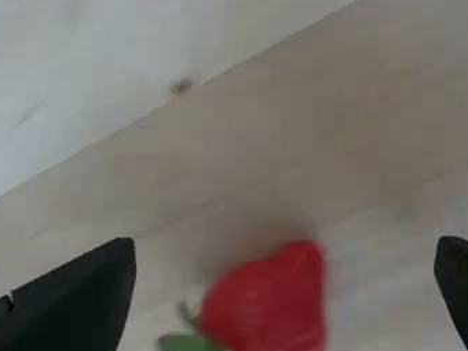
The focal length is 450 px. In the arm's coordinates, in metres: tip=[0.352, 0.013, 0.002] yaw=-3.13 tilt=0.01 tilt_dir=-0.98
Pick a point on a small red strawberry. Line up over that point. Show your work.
Small red strawberry: pixel (267, 310)
Going straight down, the gripper lands at: (288, 245)
Error right in the image ~ -0.005 m
Error up in the image ~ -0.015 m
Image right, in the arm's axes = (cos(yaw), sin(yaw)) = (cos(-3.13), sin(-3.13)) = (-1.000, -0.012)
Image up, in the arm's axes = (-sin(yaw), cos(yaw)) = (0.012, -1.000)
Move = error right * image right + error up * image up = -0.005 * (-1.000, -0.012) + (-0.015) * (0.012, -1.000) = (0.005, 0.015) m
Goal = tip + move = (0.352, 0.013) + (0.005, 0.015) = (0.357, 0.028) m
Length of the move = sqrt(0.005**2 + 0.015**2) = 0.016 m
Lined up before moving (within 0.02 m)? 0.016 < 0.02, so yes
